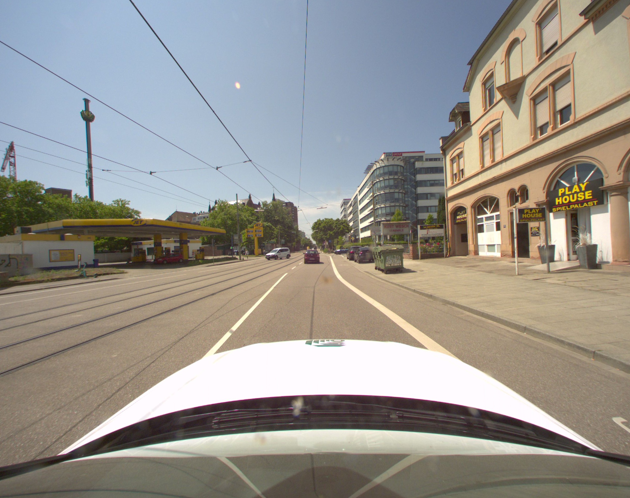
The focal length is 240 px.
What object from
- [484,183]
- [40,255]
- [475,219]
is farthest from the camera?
[40,255]

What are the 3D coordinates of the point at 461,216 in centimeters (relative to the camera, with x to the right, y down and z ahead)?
(1154, -250, 1869)

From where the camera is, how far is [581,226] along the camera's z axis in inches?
382

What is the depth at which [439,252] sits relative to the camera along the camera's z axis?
66.7 ft

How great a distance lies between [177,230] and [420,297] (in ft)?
119

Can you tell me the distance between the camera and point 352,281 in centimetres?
1103

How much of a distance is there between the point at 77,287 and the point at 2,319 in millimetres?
8696

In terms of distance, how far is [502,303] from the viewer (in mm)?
5548

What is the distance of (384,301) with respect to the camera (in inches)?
268

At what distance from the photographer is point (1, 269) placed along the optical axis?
18.8 m

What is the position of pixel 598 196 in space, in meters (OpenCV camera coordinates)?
(10.41, -1.90, 8.52)

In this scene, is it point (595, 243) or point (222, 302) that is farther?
point (595, 243)

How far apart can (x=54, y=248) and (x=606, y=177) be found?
40211mm

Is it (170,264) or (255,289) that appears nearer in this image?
(255,289)

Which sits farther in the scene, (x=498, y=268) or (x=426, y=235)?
(x=426, y=235)

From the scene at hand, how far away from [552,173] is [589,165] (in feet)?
4.44

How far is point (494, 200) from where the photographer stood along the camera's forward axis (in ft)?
49.0

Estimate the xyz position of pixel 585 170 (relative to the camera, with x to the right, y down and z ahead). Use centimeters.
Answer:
(1064, -305, 915)

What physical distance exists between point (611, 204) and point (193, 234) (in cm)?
4717

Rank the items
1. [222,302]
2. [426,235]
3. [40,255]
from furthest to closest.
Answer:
[40,255] → [426,235] → [222,302]

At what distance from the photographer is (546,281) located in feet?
24.0

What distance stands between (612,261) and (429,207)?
5295cm

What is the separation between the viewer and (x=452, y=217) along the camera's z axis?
19.8 m
